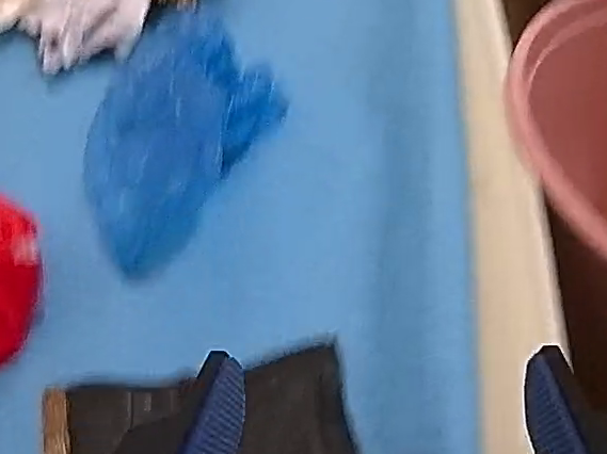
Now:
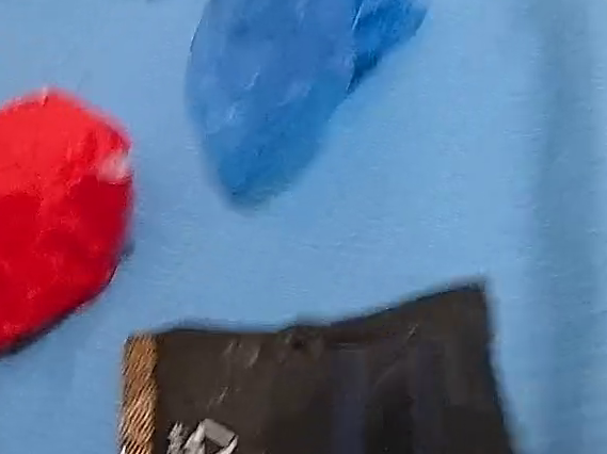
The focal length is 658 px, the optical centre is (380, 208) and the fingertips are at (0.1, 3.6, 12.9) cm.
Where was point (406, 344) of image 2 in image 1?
[271, 391]
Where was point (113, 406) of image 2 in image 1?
[35, 449]
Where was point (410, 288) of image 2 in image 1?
[274, 345]
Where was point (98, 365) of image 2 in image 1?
[20, 415]
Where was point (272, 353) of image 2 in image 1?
[162, 401]
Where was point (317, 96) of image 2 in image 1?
[193, 188]
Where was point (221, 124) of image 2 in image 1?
[114, 211]
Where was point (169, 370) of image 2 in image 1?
[79, 417]
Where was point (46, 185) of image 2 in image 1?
out of view
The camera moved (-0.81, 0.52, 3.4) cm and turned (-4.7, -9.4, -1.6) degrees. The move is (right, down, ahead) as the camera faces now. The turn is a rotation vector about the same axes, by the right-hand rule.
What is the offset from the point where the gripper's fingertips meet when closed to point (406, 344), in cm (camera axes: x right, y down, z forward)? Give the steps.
Same point in image 1: (271, 391)
Lens distortion: too large to triangulate
Depth by eye ≈ 13.9 cm
Right of the camera = (x - centre x) * depth / focal length = (406 - 380) * 13.9 / 658 = 0.5 cm
Down from the camera = (y - centre y) * depth / focal length = (344 - 208) * 13.9 / 658 = 2.9 cm
Offset = (right, down, depth) - fingertips = (0.5, 2.9, 13.9) - (0.1, 3.6, 12.9) = (0.4, -0.7, 1.0) cm
Would closing now pinch that exact spot? maybe
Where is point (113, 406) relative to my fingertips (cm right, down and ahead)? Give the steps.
Same point in image 1: (35, 449)
Lens distortion: too large to triangulate
Depth by eye ≈ 14.1 cm
Right of the camera ≈ -6.3 cm
Down from the camera ≈ 4.7 cm
Offset = (right, down, depth) - fingertips = (-6.3, 4.7, 14.1) - (0.1, 3.6, 12.9) = (-6.4, 1.1, 1.2) cm
Would closing now pinch that exact spot? no
